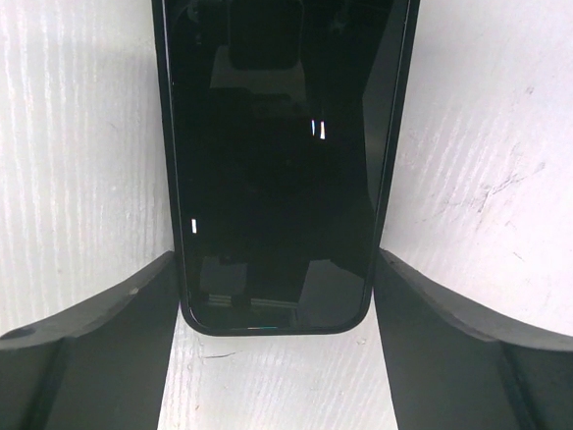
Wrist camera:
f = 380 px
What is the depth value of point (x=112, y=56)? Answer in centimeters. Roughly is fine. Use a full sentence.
The camera sees point (x=112, y=56) at a depth of 12 cm.
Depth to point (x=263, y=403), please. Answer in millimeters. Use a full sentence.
Seen from the camera, point (x=263, y=403) lies at a depth of 193 mm.
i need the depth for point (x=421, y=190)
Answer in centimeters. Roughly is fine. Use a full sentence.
From the viewpoint of this photo, point (x=421, y=190) is 15 cm away.
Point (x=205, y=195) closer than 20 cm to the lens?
yes
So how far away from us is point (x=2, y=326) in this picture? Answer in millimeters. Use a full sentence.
Seen from the camera, point (x=2, y=326) lies at a depth of 162 mm.
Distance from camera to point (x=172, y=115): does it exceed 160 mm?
no
